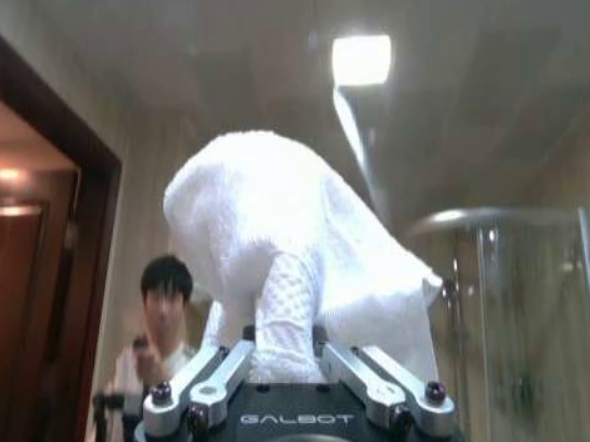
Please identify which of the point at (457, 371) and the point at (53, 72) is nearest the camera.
the point at (53, 72)
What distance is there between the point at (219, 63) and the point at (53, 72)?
~0.67 m
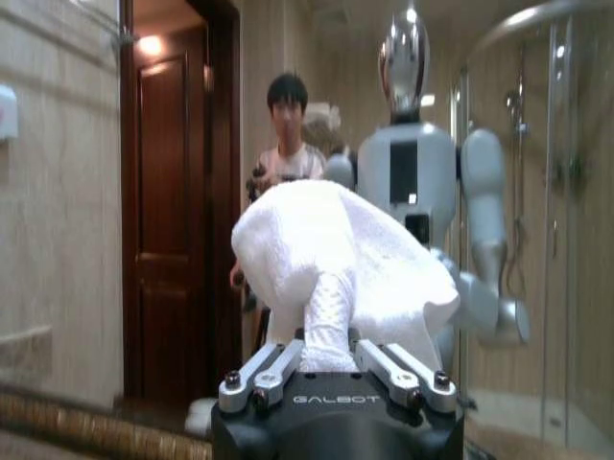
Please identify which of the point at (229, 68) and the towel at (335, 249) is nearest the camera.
the towel at (335, 249)
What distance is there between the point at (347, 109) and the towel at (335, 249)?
~2.70 m
